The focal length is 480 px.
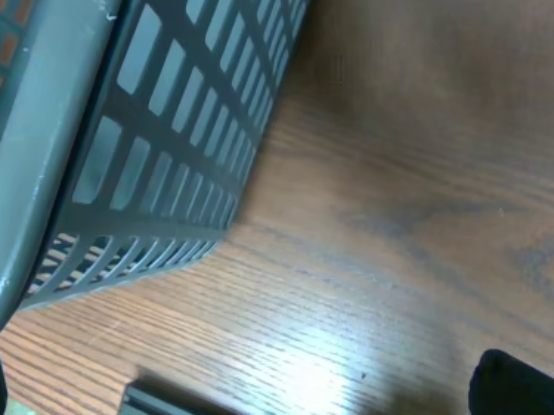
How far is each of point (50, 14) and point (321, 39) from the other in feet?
0.975

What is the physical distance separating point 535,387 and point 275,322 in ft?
0.914

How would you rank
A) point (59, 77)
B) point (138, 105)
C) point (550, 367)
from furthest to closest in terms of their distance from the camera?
point (550, 367), point (138, 105), point (59, 77)

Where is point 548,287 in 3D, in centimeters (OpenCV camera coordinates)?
(17.6, 5.2, 32.5)

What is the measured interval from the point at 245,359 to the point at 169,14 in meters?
0.264

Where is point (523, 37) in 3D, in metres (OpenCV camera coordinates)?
(0.172, -0.119, 0.349)

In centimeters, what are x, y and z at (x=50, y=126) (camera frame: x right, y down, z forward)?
(-4.9, -1.8, 10.0)

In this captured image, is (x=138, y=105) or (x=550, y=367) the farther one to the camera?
(x=550, y=367)

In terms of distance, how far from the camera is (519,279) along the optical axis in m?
0.328

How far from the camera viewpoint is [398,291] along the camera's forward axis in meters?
0.339

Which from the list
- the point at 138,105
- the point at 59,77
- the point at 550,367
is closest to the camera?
the point at 59,77

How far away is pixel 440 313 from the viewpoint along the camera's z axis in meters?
0.333

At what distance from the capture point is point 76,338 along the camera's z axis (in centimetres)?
37.1

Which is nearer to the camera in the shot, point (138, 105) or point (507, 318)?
point (138, 105)

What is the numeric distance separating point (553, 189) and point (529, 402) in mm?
293

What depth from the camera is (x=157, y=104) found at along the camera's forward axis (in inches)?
6.41

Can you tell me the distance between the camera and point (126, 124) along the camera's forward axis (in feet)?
0.476

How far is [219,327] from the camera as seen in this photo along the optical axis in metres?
0.355

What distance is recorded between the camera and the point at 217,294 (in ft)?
1.177

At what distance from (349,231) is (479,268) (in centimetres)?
8.9

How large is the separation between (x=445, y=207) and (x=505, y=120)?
0.073 m

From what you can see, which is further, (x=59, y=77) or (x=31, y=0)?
(x=31, y=0)

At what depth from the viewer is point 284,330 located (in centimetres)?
34.8
